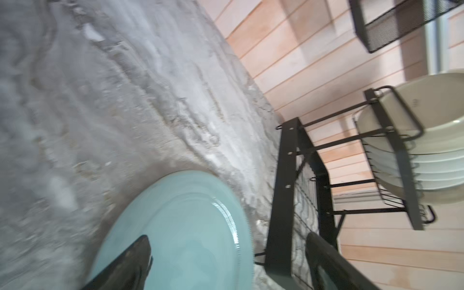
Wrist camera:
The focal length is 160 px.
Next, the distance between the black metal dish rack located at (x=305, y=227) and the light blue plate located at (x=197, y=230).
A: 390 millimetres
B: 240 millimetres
A
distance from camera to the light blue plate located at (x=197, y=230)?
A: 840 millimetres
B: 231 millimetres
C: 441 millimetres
B
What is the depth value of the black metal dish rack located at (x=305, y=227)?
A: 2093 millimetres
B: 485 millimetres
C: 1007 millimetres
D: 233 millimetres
B
